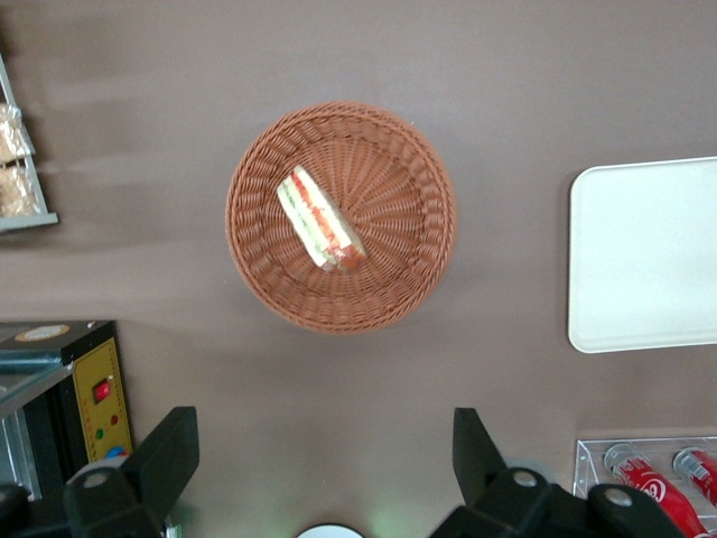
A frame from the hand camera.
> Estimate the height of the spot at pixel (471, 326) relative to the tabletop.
About 0.0 cm.
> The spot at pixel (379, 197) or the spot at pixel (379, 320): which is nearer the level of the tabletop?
The spot at pixel (379, 197).
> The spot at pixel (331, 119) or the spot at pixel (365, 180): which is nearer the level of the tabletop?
The spot at pixel (365, 180).
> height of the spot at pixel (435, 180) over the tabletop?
About 5.7 cm.
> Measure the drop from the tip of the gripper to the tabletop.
About 45.8 cm.
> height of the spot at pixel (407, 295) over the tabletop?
About 4.7 cm.
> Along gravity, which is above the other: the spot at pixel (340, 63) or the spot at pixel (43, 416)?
The spot at pixel (43, 416).
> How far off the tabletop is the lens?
About 60.7 cm.
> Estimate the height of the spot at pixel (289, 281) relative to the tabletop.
About 1.6 cm.
